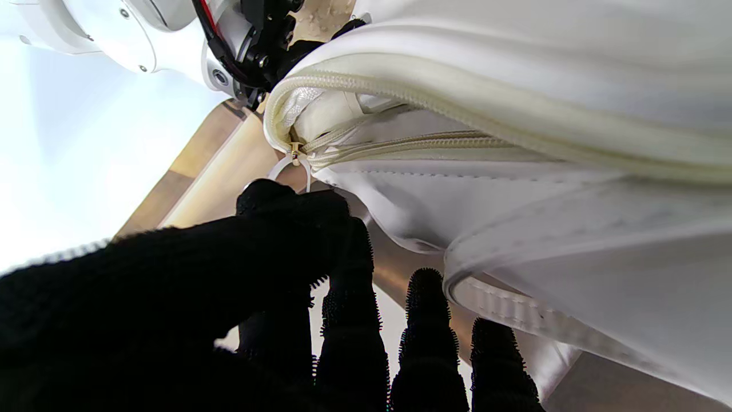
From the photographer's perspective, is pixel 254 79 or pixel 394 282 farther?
pixel 394 282

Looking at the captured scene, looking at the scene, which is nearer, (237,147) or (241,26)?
(241,26)

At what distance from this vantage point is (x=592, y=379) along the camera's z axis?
37.7cm

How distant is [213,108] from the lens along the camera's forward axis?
1003 millimetres

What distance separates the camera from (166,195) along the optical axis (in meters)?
1.054

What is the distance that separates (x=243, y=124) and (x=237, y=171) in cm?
15.6

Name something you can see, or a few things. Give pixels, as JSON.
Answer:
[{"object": "slider", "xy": [294, 151]}]

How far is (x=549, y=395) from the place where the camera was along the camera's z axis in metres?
0.384

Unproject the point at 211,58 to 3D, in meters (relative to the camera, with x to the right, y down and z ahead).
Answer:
(-0.107, -0.116, 0.227)

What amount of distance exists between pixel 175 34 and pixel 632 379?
573 mm

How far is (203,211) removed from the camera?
1058 millimetres

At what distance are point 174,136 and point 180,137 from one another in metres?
0.020

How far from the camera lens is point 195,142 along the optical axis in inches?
40.17

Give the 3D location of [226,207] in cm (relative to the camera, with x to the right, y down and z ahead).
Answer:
(-44.2, -3.1, 105.1)

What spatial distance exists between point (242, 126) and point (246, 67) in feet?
2.878

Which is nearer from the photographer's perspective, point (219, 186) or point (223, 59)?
point (223, 59)

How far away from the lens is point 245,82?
23.8cm

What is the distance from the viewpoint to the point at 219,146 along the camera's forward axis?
1.044m
